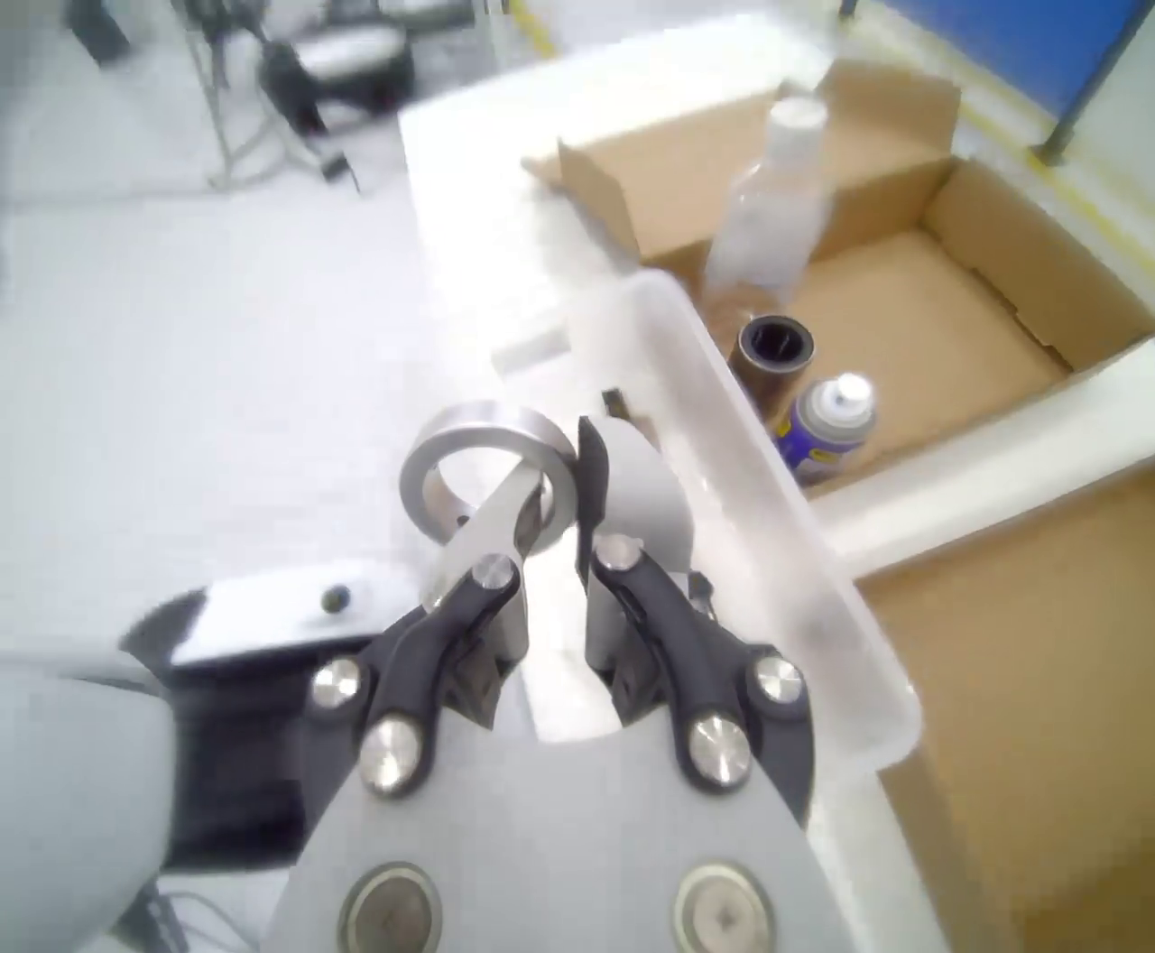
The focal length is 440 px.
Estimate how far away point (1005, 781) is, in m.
0.223
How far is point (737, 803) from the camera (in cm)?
5.3
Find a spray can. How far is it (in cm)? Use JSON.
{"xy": [827, 421], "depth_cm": 22.5}
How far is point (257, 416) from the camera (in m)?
1.414
